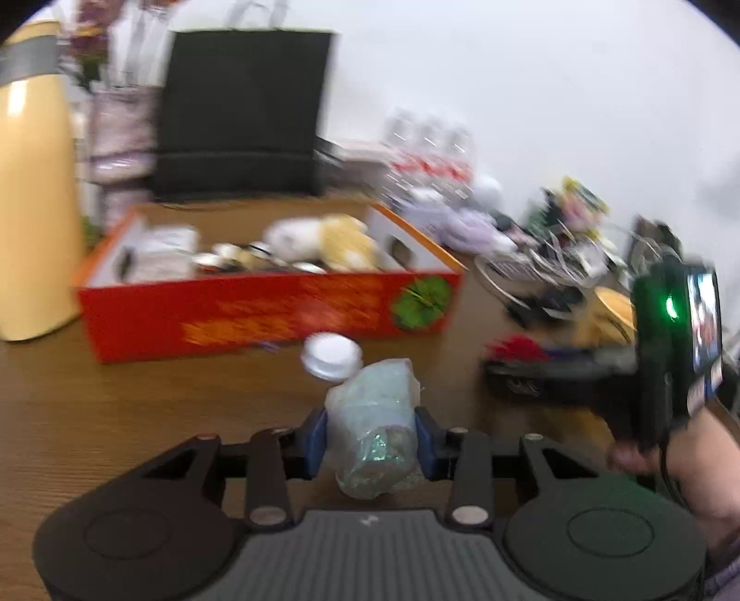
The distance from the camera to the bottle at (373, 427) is 4.9 inches.
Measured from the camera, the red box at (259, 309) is 9.5 inches away.
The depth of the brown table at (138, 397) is 7.9 inches.
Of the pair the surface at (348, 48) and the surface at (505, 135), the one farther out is the surface at (505, 135).
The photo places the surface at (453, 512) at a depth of 2.4 inches.
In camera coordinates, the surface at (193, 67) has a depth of 12.6 inches.
